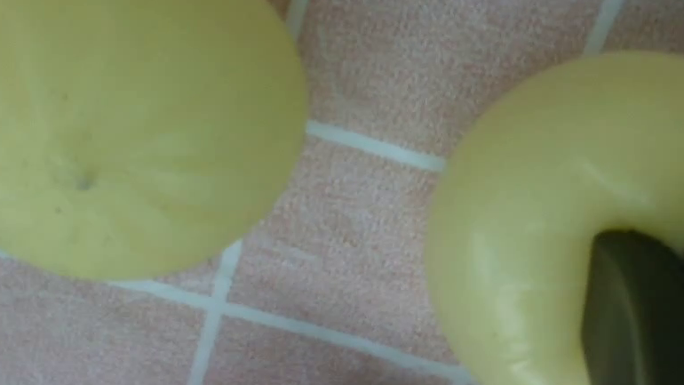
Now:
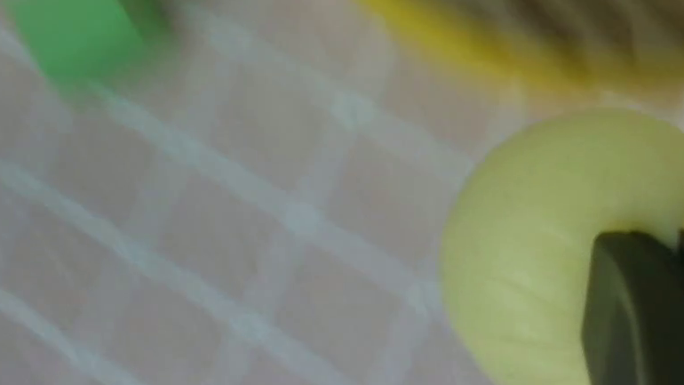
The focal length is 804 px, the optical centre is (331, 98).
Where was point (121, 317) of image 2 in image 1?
out of view
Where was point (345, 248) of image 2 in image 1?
out of view
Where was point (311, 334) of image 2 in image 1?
out of view
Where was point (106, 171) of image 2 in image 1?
out of view
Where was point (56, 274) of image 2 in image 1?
out of view
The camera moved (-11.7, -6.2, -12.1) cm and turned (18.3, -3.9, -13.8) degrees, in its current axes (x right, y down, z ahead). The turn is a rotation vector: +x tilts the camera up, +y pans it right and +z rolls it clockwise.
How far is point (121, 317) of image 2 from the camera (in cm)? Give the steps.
In image 1: out of view, so can't triangulate
Depth ≈ 27.7 cm
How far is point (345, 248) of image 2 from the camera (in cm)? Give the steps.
In image 1: out of view, so can't triangulate
Depth ≈ 26.7 cm
